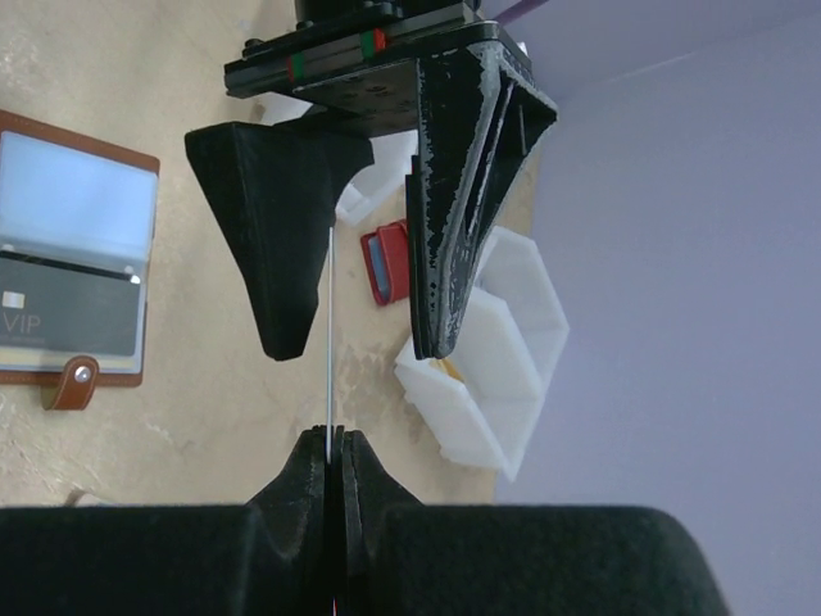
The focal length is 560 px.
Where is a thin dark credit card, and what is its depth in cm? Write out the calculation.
Pixel: (66, 304)
Edges: (60, 350), (71, 265)
Apparent size = sqrt((71 - 60)^2 + (350 - 265)^2) = 86 px
Physical size ≈ 5.2 cm
Distance = focal length * physical size / apparent size = 560 * 5.2 / 86 = 33.9 cm
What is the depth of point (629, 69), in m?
0.843
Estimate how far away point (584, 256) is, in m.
0.767
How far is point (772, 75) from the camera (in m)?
0.701
